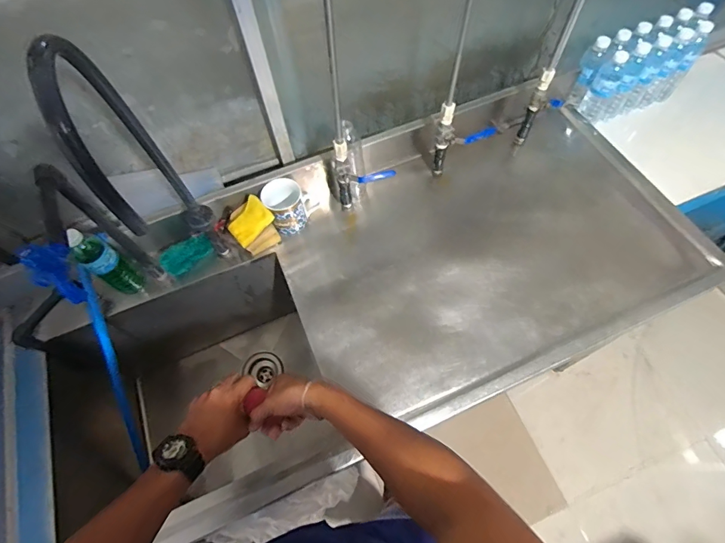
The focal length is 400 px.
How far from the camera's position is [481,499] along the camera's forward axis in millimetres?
369

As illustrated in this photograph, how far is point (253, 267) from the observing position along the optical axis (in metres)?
0.918

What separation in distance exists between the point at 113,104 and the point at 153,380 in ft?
2.695

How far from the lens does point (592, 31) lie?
966 mm

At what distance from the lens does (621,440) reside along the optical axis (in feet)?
4.969

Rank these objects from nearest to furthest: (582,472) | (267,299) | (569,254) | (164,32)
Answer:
(164,32), (569,254), (267,299), (582,472)

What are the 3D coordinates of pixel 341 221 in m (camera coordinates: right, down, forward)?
(-0.051, -0.122, 0.952)

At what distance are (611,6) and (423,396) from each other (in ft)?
3.262

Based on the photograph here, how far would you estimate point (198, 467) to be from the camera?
1.763ft

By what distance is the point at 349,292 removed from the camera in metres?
0.862

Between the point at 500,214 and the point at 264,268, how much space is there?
22.48 inches

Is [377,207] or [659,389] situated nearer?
[377,207]

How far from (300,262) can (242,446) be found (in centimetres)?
54.2

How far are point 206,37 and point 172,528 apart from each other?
85.0 centimetres

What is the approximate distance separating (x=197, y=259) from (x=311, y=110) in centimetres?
41.8

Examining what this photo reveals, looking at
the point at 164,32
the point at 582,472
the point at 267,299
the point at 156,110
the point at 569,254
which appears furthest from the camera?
the point at 582,472

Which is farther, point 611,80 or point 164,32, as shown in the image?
point 611,80

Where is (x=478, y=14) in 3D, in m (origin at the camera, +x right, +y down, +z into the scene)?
(0.276, -0.612, 0.939)

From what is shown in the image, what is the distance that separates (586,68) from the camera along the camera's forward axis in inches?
39.08

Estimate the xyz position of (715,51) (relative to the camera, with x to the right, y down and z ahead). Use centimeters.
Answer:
(105.1, -65.6, 117.6)

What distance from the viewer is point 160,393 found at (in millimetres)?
1093

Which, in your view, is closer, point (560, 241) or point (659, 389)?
point (560, 241)

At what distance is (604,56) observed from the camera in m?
0.955
